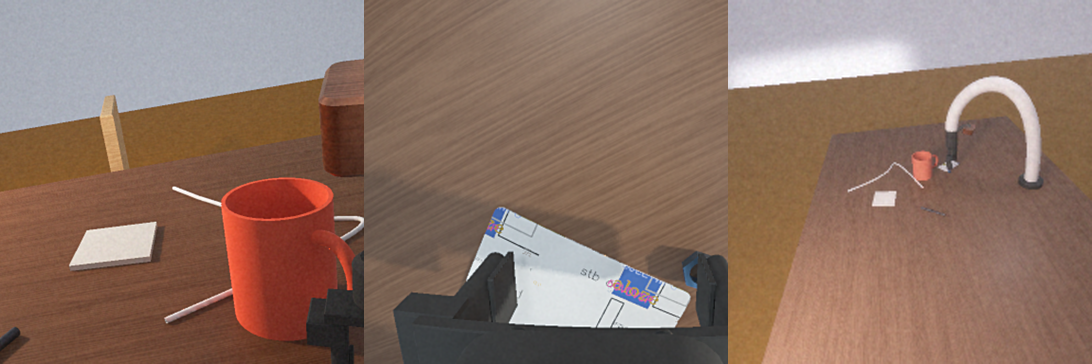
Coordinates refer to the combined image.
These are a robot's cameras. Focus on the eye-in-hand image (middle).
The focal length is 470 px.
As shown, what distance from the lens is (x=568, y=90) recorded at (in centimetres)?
17.5

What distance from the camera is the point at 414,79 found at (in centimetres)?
18.5

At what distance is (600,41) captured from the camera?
0.557 feet

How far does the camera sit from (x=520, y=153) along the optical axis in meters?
0.182

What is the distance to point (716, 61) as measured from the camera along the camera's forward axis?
16.3 cm

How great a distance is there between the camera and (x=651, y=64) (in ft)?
0.551

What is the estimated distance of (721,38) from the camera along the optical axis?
16.2 centimetres

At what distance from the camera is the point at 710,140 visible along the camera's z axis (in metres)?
0.169
